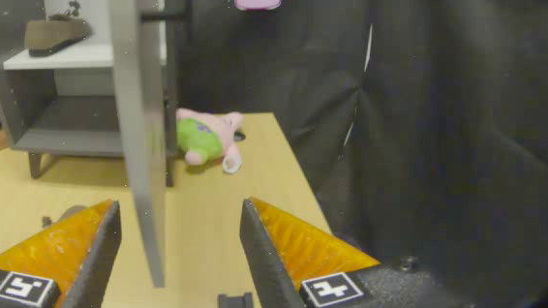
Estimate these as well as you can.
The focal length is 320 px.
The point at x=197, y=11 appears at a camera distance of 95.7 cm.
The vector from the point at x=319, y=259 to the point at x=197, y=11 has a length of 107.0 cm.
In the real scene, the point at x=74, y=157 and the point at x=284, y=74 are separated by 82.8 cm, point to point.
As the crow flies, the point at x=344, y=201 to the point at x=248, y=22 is 103.6 cm.
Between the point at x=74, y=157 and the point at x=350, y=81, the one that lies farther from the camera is the point at x=350, y=81.
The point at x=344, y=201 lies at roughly 153.2 cm from the camera.
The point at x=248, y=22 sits 103.4 cm from the camera.
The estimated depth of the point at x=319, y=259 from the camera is 11.1 cm.
